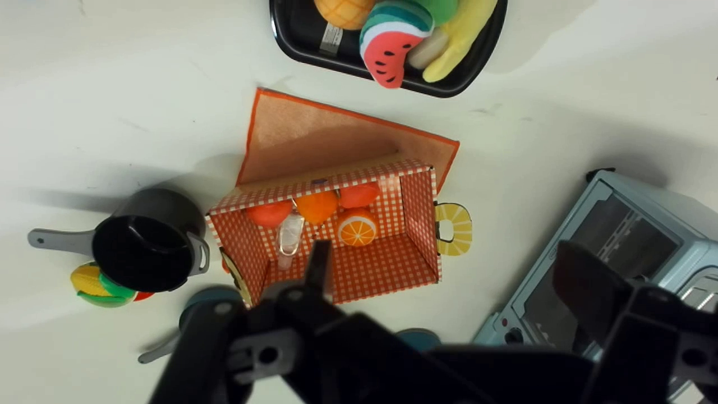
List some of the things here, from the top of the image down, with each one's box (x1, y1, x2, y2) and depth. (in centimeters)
- black tray: [269, 0, 508, 98]; 45.7 cm
- yellow plush banana: [423, 0, 498, 82]; 41.9 cm
- plush watermelon slice: [360, 0, 434, 88]; 34.0 cm
- orange cloth: [237, 89, 459, 190]; 52.3 cm
- red checkered box: [207, 156, 441, 306]; 58.7 cm
- blue toaster oven: [473, 171, 718, 359]; 48.2 cm
- orange plush fruit: [339, 182, 381, 209]; 52.3 cm
- black pot: [28, 189, 209, 292]; 56.9 cm
- orange plush fruit: [294, 190, 338, 225]; 53.2 cm
- orange plush fruit: [246, 200, 293, 228]; 51.9 cm
- orange plush fruit: [337, 208, 378, 246]; 55.2 cm
- clear plastic object: [277, 209, 305, 270]; 57.6 cm

